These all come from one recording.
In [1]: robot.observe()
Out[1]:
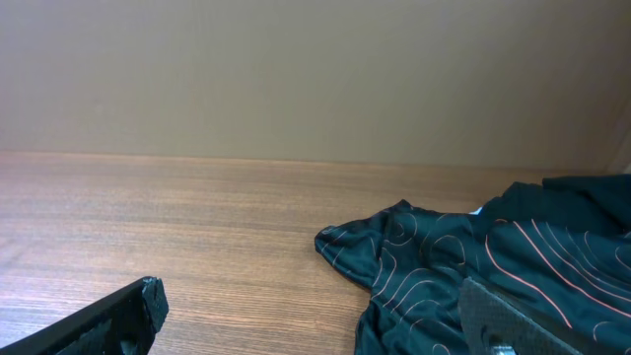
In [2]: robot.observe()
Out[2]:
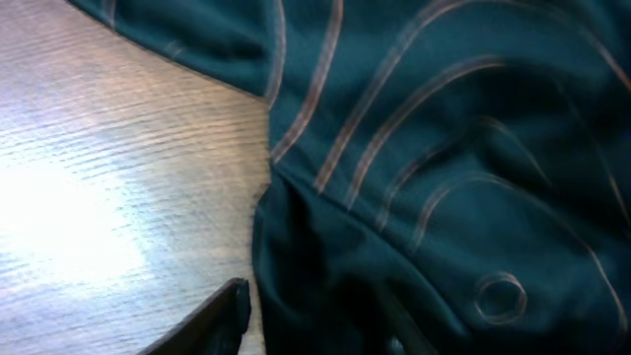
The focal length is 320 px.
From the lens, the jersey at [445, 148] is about 8.9 cm away.
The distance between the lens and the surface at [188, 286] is 10.7 cm.
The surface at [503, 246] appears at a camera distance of 9.1 cm.
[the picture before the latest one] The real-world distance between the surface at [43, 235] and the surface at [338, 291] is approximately 39.3 cm.
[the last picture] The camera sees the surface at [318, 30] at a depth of 8.3 cm.
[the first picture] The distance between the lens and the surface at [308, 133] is 60.8 cm.
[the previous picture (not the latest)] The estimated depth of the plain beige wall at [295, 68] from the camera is 55.2 cm.
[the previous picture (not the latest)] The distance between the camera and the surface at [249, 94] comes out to 58.0 cm.
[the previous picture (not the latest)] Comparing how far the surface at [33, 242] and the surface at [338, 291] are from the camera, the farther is the surface at [33, 242].
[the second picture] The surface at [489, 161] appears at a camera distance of 9.1 cm.
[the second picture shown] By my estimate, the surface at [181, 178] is 10.8 cm from the camera.
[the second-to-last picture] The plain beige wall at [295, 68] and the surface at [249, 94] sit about 9.6 cm from each other.
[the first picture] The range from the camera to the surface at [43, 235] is 41.8 cm.
